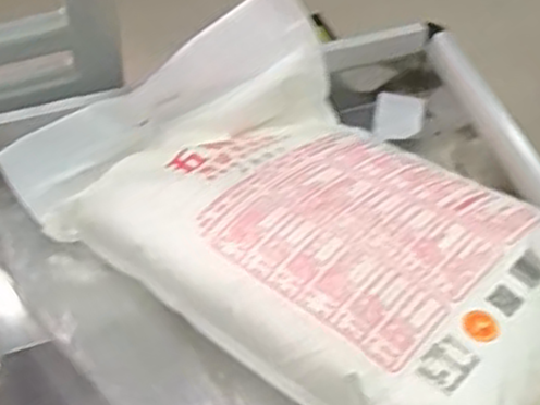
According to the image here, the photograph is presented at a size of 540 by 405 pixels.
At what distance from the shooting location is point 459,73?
1.04m

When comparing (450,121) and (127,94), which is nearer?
(127,94)

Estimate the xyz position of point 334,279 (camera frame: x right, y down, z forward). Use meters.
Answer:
(0.057, 0.068, 0.732)

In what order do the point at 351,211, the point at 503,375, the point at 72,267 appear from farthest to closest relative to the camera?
the point at 72,267, the point at 351,211, the point at 503,375

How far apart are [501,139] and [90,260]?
20.67 inches

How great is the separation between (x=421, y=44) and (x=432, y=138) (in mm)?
118

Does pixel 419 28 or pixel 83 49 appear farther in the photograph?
pixel 419 28

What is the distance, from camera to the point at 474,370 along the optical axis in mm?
676

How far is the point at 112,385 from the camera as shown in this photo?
2.313ft

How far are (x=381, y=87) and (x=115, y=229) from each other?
412 millimetres

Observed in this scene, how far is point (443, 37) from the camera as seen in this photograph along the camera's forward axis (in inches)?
40.58

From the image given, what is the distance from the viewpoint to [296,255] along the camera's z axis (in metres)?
0.76

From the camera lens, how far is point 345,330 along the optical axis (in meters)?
0.70

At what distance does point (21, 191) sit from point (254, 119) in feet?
0.90

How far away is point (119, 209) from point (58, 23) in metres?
0.22

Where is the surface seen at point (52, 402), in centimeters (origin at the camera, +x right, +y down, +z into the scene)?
(-20.8, 19.1, 78.1)

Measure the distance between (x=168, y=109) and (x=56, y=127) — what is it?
124mm

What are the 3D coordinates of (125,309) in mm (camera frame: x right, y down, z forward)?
(-147, 109, 840)

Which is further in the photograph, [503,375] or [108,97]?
[108,97]

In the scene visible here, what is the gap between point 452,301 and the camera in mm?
716

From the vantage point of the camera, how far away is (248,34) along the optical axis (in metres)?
0.93

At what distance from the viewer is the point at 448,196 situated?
0.81m

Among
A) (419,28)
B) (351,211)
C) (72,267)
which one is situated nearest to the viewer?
(351,211)
